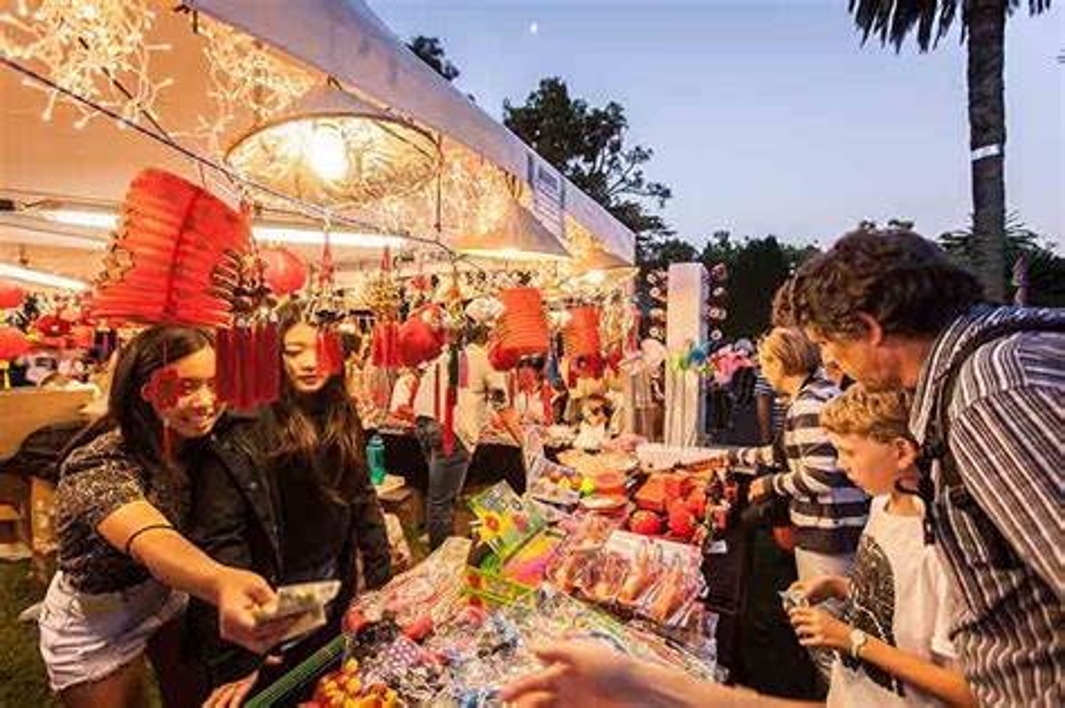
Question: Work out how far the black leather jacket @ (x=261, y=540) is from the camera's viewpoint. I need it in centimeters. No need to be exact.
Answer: 156cm

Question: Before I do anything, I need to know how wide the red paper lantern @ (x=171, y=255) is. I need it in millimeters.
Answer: 229mm

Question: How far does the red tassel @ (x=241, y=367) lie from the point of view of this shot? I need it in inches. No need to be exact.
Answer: 47in

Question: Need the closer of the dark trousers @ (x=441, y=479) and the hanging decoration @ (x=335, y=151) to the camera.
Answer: The hanging decoration

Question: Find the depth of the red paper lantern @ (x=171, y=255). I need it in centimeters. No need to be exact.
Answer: 113cm

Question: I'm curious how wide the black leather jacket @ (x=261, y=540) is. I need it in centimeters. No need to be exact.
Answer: 42cm

